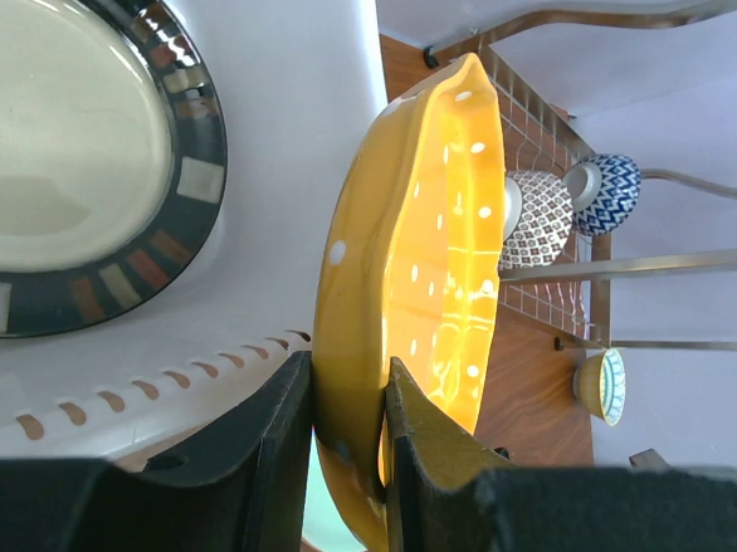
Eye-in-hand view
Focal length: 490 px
(1) From where this photo was taken, how far away is the black-rimmed cream plate seen at (x=53, y=150) in millimeters?
Solution: Roughly 267 mm
(2) How far is the spot at pixel (x=474, y=362) from where the picture was taken in millimeters?
Solution: Roughly 266 mm
(3) distance camera the spot at pixel (x=200, y=4)
(in millimeters)
Solution: Roughly 317 mm
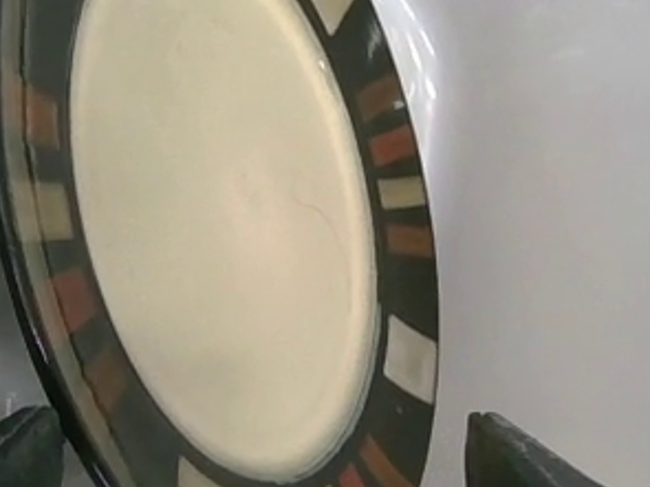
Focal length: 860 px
(4) From where this photo was taken, how far away is the spot at pixel (x=1, y=126) in millimeters?
Solution: Roughly 115 mm
(5) How far is the spot at pixel (x=49, y=161) from where the picture was taken in millimeters?
Solution: Roughly 125 mm
(6) distance camera the spot at pixel (x=534, y=228)
(in millimeters)
Solution: Roughly 319 mm
